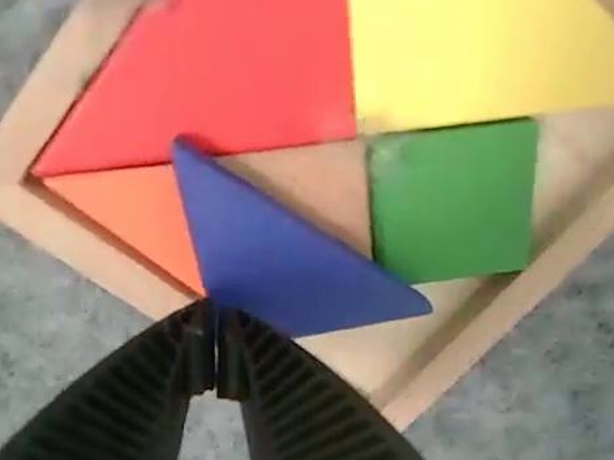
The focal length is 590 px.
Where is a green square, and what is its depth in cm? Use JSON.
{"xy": [455, 201], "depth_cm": 13.1}
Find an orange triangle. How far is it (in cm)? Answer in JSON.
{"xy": [128, 219], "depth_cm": 13.0}
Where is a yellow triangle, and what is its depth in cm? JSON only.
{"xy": [473, 5], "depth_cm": 11.9}
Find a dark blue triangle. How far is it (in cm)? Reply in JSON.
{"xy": [278, 257], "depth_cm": 12.9}
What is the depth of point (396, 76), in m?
0.122
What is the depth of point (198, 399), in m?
0.156
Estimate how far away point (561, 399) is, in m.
0.161
